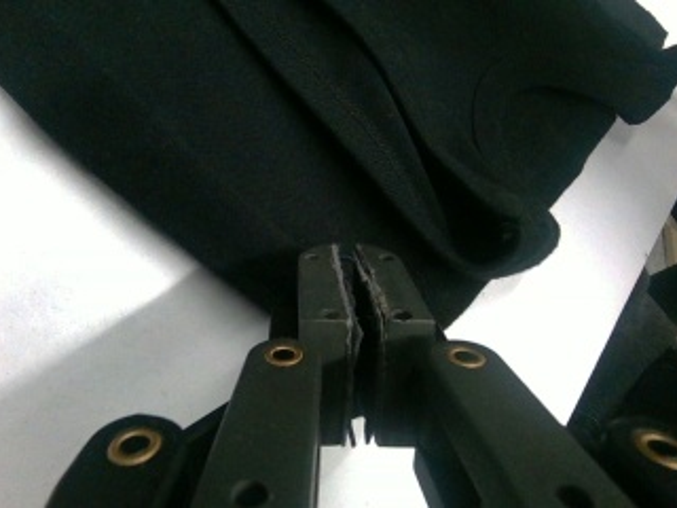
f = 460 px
| measured distance the spot at (290, 24) to the cloth at (301, 128) | 3.9cm |
| the cloth at (301, 128) observed depth | 14.3cm |
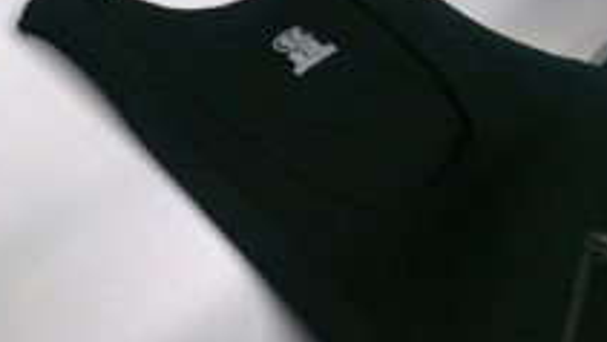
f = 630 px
| measured distance the small white label at (306, 53) to the spot at (392, 179) | 7.6cm |
| the small white label at (306, 53) observed depth | 30.1cm |
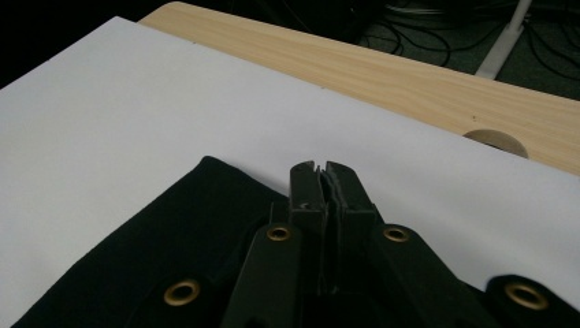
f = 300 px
| measured distance the spot at (569, 207) to the spot at (249, 308) | 21.7cm |
| the spot at (100, 168) observed depth | 27.8cm |
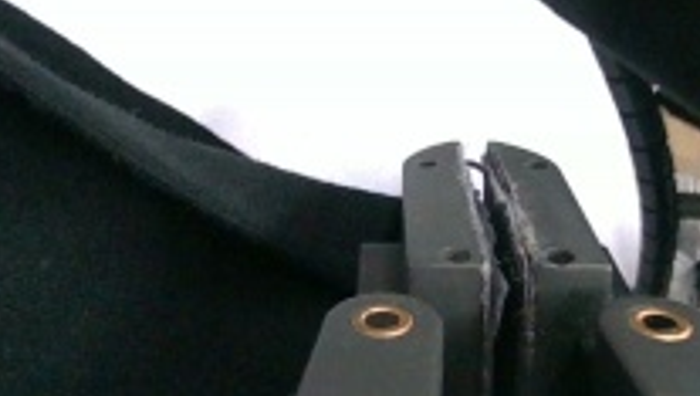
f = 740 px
| measured distance the spot at (272, 143) to the spot at (667, 374) | 13.6cm |
| the spot at (130, 323) observed depth | 13.9cm |
